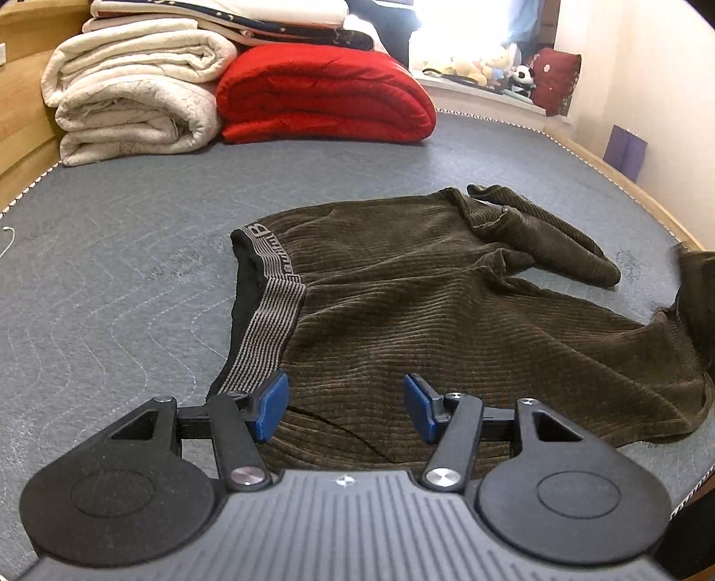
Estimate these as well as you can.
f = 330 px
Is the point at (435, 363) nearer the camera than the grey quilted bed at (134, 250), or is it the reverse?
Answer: point at (435, 363)
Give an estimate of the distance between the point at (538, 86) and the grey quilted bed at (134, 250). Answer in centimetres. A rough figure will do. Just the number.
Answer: 184
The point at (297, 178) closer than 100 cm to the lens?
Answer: Yes.
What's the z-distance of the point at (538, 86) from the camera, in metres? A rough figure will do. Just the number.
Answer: 1.20
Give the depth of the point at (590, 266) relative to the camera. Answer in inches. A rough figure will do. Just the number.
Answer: 17
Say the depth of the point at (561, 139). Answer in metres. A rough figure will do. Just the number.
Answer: 1.21
